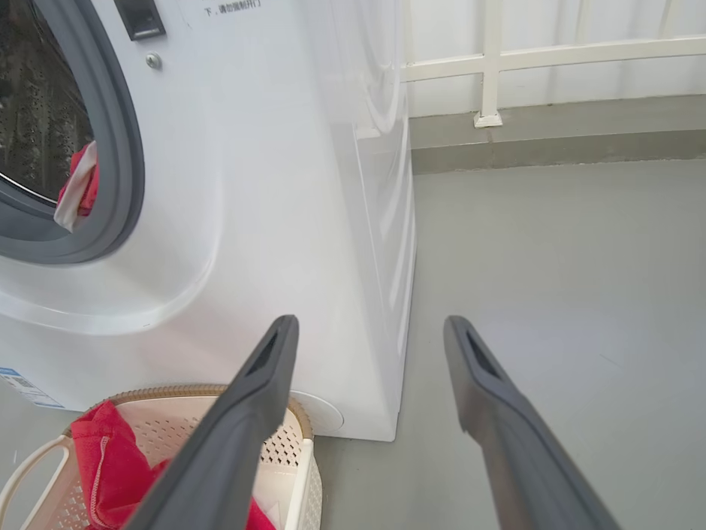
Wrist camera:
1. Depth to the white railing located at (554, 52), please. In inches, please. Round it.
Close to 39 inches.
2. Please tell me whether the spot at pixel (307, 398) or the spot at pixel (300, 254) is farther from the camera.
Looks like the spot at pixel (307, 398).
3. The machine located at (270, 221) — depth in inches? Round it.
Maybe 10 inches.
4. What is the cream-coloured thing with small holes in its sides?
It is a plastic basket.
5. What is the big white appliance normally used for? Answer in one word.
Laundry
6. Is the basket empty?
No, it isn't.
